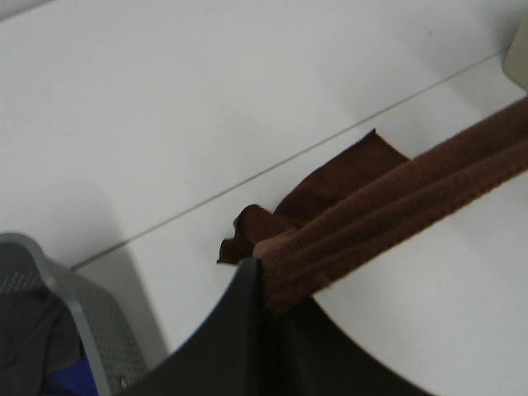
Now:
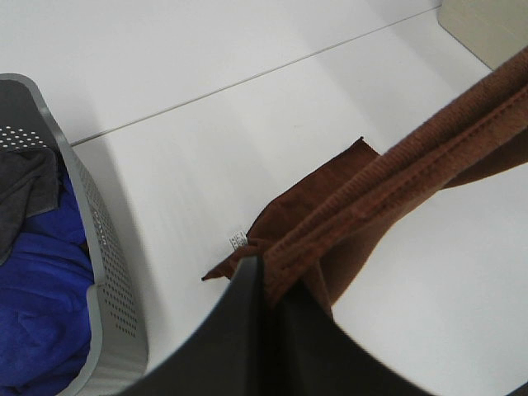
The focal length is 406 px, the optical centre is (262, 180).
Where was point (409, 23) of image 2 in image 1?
[468, 76]
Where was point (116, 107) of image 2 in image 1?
[138, 207]
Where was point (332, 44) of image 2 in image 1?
[378, 110]
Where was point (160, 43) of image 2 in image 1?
[182, 122]
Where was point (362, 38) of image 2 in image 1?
[413, 99]
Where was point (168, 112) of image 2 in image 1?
[196, 210]
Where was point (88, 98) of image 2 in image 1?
[108, 198]
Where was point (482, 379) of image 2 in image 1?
out of view
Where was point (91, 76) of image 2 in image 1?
[110, 169]
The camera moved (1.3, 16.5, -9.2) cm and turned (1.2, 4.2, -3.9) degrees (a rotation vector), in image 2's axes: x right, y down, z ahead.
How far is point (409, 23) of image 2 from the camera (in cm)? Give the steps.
Match in image 1: (468, 76)
Lens distortion: small
Without the rotation = (468, 76) rotated by (-1.2, -4.2, 3.9) degrees = (437, 101)
Shift in y = 101 - 23 = 78 px
Pixels from centre = 101 - 180 = -79 px
Depth = (focal length · move down - pixels from centre · move ahead) / shift = (406 · 16.5 - (-79) · (-9.2)) / 78 = (6699 - 726.8) / 78 = 5972.2 / 78 = 76.6 cm
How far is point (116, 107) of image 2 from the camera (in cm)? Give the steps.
Match in image 1: (138, 207)
Lens distortion: small
Without the rotation = (138, 207) rotated by (-1.2, -4.2, 3.9) degrees = (103, 207)
Shift in y = 207 - 107 = 100 px
Pixels from centre = 207 - 180 = 27 px
Depth = (focal length · move down - pixels from centre · move ahead) / shift = (406 · 16.5 - 27 · (-9.2)) / 100 = (6699 - (-248.4)) / 100 = 6947.4 / 100 = 69.5 cm
